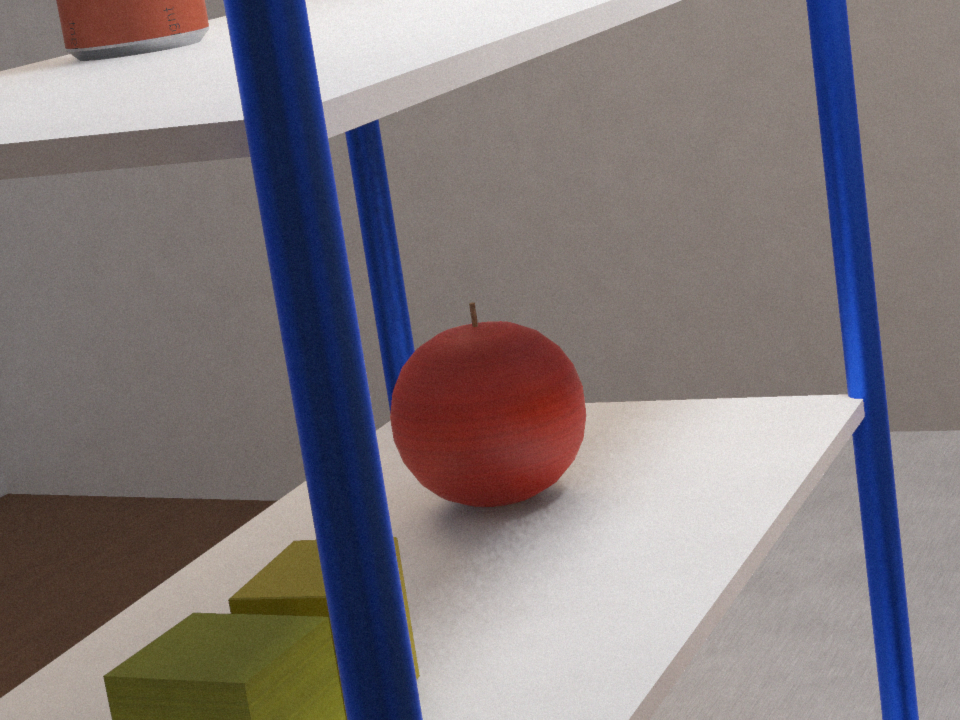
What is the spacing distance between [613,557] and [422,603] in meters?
0.078

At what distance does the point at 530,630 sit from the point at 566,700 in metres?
0.067

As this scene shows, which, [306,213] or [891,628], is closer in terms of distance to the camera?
[306,213]

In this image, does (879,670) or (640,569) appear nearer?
(640,569)

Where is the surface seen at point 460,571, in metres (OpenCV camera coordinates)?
(-0.008, 0.083, 0.795)

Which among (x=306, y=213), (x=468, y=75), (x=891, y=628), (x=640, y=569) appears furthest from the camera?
(x=891, y=628)

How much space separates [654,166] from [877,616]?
3.059 metres

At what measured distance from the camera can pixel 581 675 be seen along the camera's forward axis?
67.7cm

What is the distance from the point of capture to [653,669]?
67.3 centimetres

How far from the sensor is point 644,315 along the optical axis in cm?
408.9

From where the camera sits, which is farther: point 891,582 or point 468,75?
point 891,582

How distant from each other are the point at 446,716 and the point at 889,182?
3238 mm

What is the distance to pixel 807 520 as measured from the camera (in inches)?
58.09

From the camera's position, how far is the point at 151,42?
722mm

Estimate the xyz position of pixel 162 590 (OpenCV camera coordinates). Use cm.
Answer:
(-12.9, 9.4, 82.5)

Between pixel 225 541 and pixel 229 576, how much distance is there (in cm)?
4.8

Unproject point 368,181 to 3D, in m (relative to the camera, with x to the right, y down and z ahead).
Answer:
(-0.056, -0.090, 1.015)

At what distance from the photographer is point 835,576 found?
4.457ft

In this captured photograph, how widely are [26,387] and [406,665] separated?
459.5cm

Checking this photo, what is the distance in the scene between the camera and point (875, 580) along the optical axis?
3.184 ft

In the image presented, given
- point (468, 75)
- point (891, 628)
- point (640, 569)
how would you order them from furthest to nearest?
point (891, 628)
point (640, 569)
point (468, 75)

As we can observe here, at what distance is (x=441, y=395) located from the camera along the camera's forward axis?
0.834m

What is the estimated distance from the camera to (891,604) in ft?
3.185
